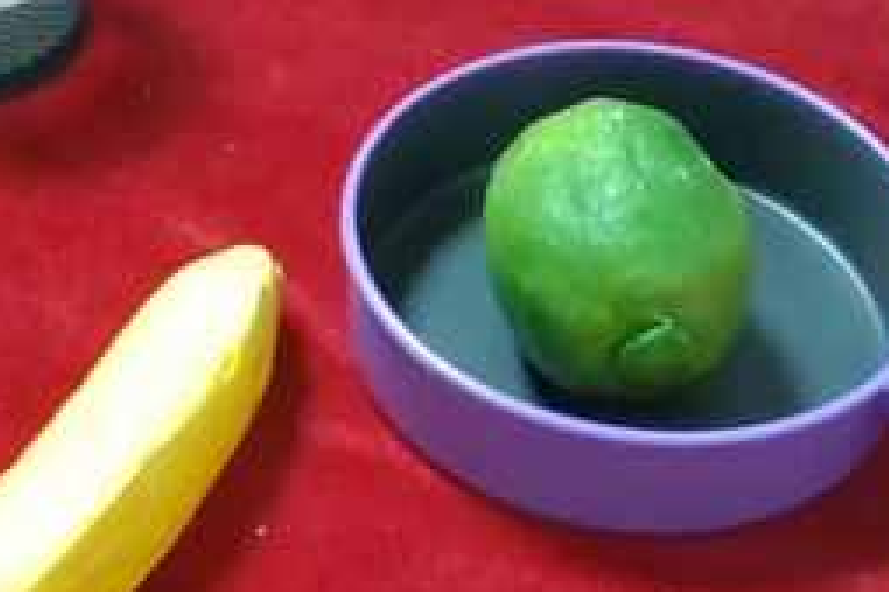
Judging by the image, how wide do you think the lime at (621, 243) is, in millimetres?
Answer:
It's about 62mm across.
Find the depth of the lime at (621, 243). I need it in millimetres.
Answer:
About 485mm.
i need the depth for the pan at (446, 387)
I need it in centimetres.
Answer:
48.8cm from the camera.
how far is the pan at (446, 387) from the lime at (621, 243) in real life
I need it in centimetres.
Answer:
That's roughly 5.1cm.
